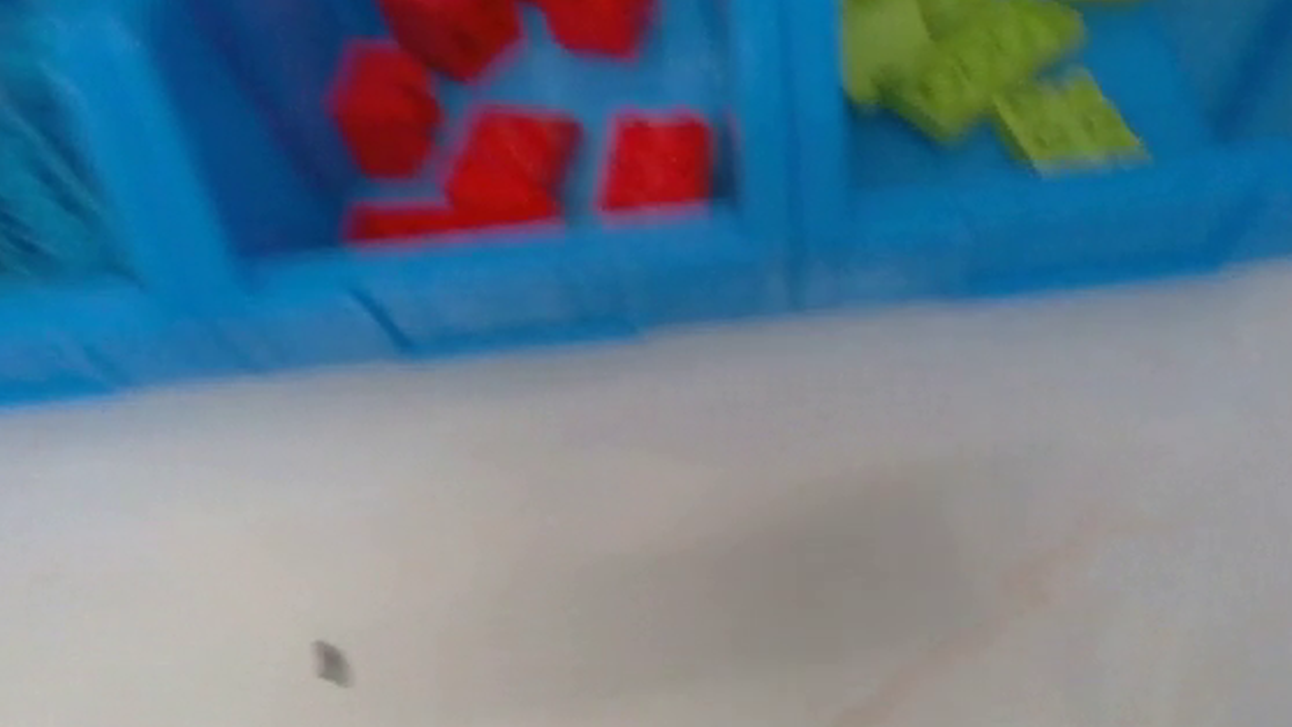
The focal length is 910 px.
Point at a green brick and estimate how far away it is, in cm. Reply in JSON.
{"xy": [1061, 126], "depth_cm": 28.1}
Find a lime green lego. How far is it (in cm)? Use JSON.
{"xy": [1019, 33], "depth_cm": 29.8}
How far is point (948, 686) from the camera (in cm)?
22.0
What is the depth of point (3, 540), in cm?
27.1
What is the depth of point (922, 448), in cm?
25.0
